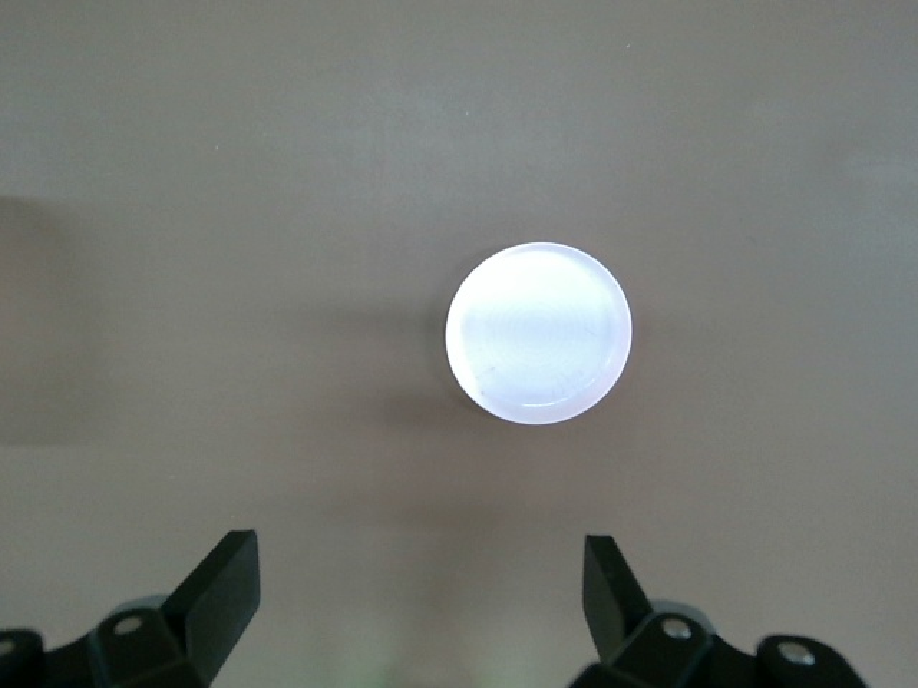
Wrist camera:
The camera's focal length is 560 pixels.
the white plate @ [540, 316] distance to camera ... 22.2 inches
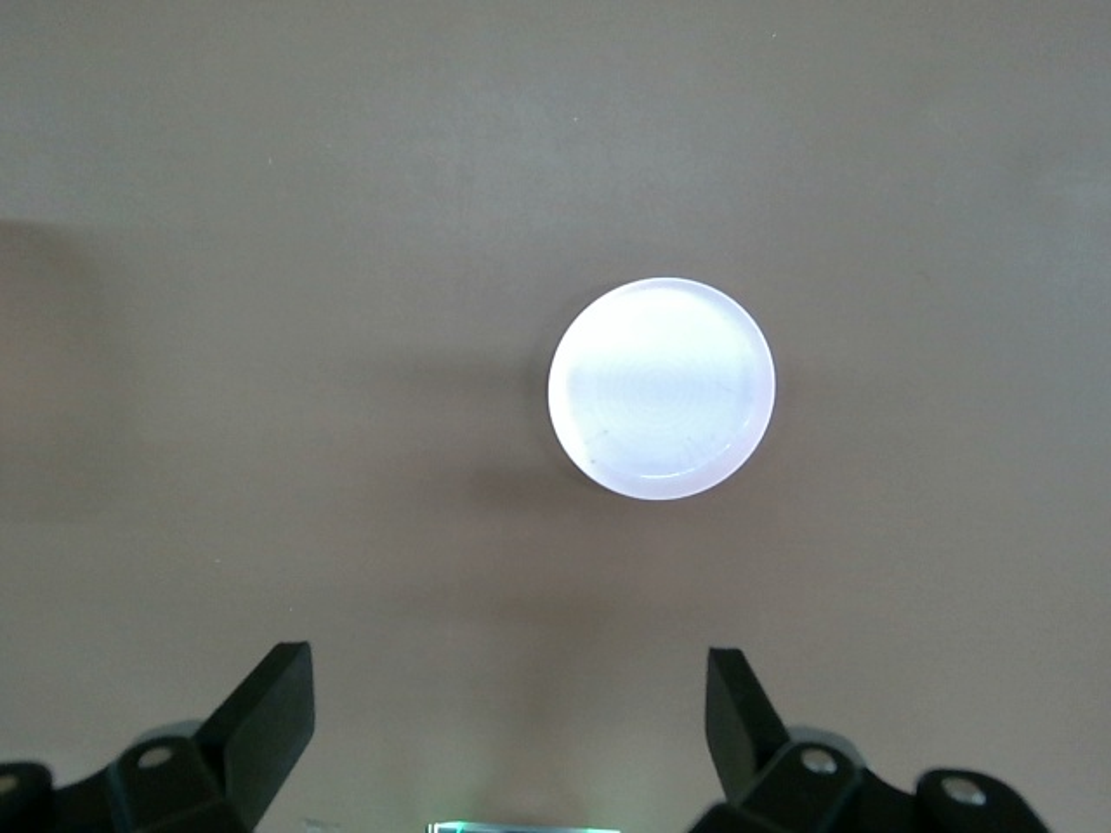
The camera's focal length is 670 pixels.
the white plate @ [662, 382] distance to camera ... 22.1 inches
